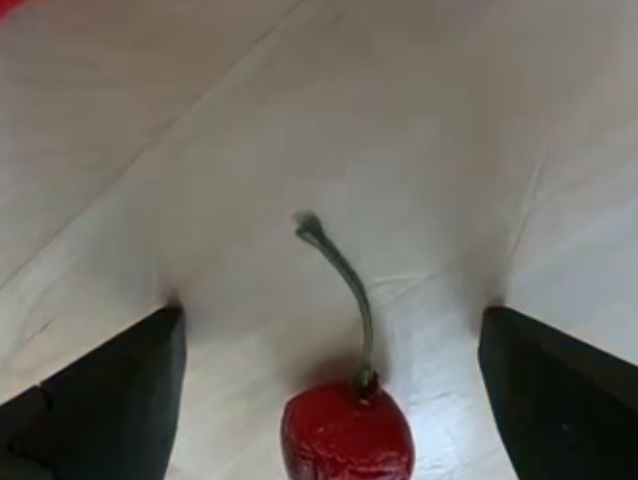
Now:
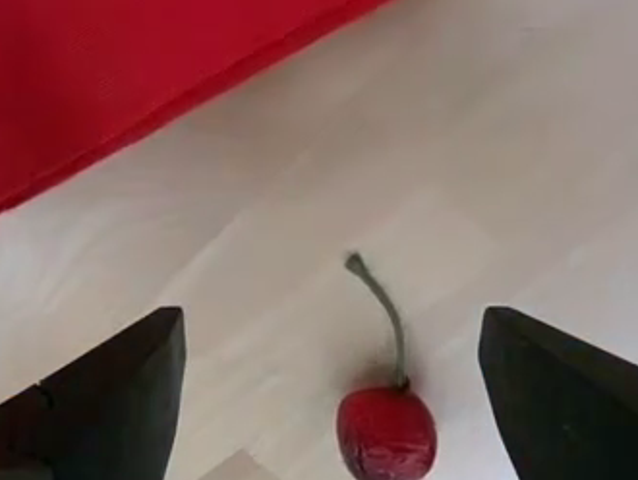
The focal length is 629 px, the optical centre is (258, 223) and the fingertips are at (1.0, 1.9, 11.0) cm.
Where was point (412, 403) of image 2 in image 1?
[382, 408]
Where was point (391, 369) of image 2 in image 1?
[355, 363]
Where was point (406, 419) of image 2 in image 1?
[376, 432]
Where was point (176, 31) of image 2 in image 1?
out of view
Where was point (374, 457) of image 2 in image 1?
out of view
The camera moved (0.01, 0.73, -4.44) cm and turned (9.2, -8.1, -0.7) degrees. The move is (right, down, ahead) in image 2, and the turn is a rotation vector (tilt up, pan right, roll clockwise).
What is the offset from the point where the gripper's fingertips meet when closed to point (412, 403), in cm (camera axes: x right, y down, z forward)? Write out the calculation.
Same point in image 1: (382, 408)
Lens distortion: small
With the camera's turn undone = (382, 408) rotated by (-9.2, 8.1, 0.7) degrees = (486, 537)
Disparity in y = 537 - 403 = 134 px
Pixels from centre = 537 - 223 = 314 px
Depth = (focal length * move down - pixels from centre * move ahead) / disparity = (629 * 0.73 - 314 * (-4.44)) / 134 = (459.17 - (-1394.16)) / 134 = 1853.33 / 134 = 13.8 cm
Right of the camera = (x - centre x) * depth / focal length = (412 - 258) * 13.8 / 629 = 3.4 cm
Down from the camera = (y - centre y) * depth / focal length = (403 - 223) * 13.8 / 629 = 3.9 cm
From the fingertips = (right, down, depth) - fingertips = (3.4, 3.9, 13.8) - (1.0, 1.9, 11.0) = (2.4, 2.0, 2.8) cm
Would the fingertips close on that exact spot? no
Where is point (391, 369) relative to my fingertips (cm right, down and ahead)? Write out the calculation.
Same point in image 1: (355, 363)
Lens distortion: small
With the camera's turn undone = (355, 363) rotated by (-9.2, 8.1, 0.7) degrees = (454, 483)
Disparity in y = 483 - 369 = 114 px
Pixels from centre = 483 - 223 = 260 px
Depth = (focal length * move down - pixels from centre * move ahead) / disparity = (629 * 0.73 - 260 * (-4.44)) / 114 = (459.17 - (-1154.4)) / 114 = 1613.57 / 114 = 14.2 cm
Right of the camera = (x - centre x) * depth / focal length = (391 - 258) * 14.2 / 629 = 3.0 cm
Down from the camera = (y - centre y) * depth / focal length = (369 - 223) * 14.2 / 629 = 3.3 cm
From the fingertips = (right, down, depth) - fingertips = (3.0, 3.3, 14.2) - (1.0, 1.9, 11.0) = (2.0, 1.4, 3.2) cm
Would the fingertips close on that exact spot? no
